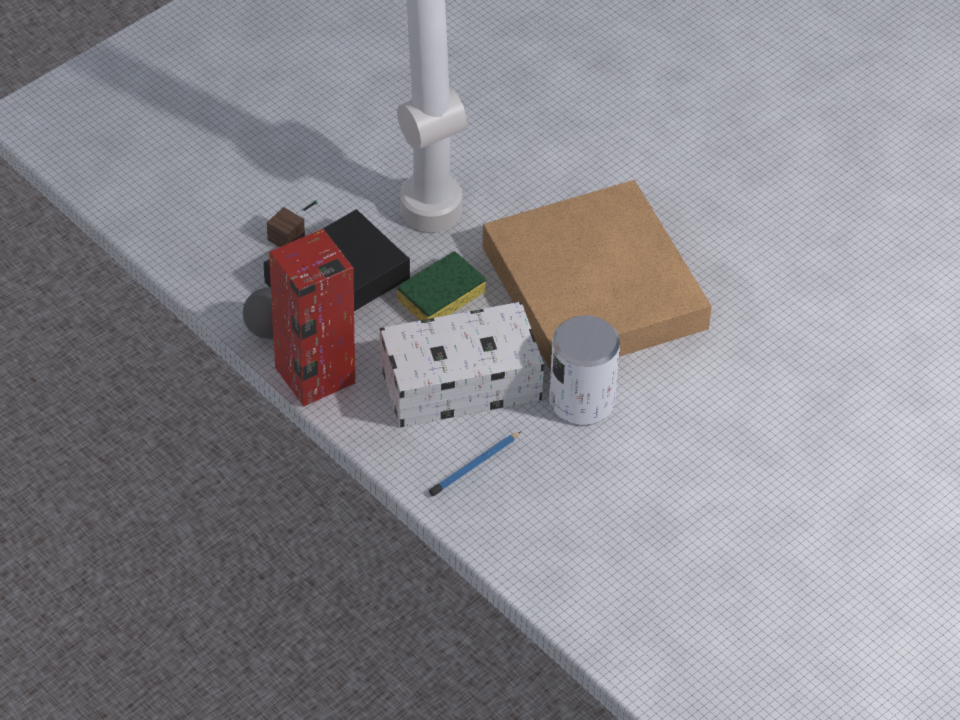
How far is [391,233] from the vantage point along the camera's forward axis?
11.426ft

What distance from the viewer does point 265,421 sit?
14.111 ft

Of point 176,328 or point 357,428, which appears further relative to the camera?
point 176,328

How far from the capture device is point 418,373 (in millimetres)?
3261

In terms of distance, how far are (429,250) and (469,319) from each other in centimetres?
18.1

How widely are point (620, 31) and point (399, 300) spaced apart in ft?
1.74

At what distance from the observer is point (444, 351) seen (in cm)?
328.2

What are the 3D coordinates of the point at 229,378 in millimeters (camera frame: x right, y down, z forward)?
(-369, 27, 4352)

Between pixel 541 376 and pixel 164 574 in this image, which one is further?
pixel 164 574

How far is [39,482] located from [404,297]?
1019mm

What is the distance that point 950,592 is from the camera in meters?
3.17

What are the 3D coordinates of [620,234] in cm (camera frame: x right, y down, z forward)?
(16.3, -14.6, 343.1)

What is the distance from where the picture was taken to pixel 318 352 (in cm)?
325.5

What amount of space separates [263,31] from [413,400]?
659mm

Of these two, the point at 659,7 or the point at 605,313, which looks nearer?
the point at 605,313

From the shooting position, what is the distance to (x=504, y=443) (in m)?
3.27

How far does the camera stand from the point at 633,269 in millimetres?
3397
